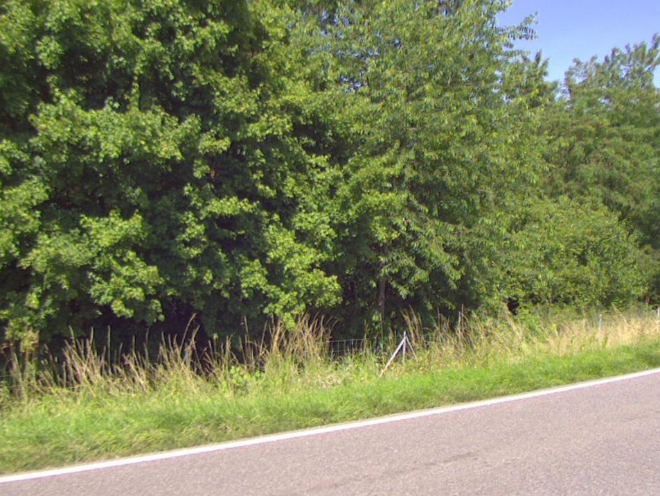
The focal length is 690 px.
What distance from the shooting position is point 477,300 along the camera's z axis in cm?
2537

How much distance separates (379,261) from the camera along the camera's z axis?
18667 mm

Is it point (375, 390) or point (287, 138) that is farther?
point (287, 138)

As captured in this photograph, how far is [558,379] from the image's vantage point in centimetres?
1052

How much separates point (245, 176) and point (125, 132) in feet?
7.61

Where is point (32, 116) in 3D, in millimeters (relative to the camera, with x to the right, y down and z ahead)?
(-3874, -1643, 8716)

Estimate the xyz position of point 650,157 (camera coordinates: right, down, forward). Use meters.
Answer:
(18.59, -5.01, 42.36)

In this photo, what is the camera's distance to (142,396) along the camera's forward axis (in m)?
8.94

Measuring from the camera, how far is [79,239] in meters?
9.76

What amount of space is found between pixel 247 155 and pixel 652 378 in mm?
7319

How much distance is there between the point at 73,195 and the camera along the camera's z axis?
11.7 metres

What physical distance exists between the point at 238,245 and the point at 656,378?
22.4ft

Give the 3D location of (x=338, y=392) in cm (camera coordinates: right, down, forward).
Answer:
(9, 180, 884)

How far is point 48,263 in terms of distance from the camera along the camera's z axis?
8.79 metres

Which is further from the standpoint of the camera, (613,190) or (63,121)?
(613,190)

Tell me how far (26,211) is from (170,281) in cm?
249

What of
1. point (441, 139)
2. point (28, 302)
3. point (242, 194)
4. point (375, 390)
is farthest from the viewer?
point (441, 139)

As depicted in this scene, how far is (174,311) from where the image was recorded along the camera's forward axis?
13740mm

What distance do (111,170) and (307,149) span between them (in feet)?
16.0

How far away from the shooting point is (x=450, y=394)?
889 cm

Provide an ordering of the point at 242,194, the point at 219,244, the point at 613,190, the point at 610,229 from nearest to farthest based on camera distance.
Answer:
the point at 219,244 → the point at 242,194 → the point at 610,229 → the point at 613,190

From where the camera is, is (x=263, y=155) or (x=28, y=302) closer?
(x=28, y=302)

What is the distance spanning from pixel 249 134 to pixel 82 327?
4946 mm
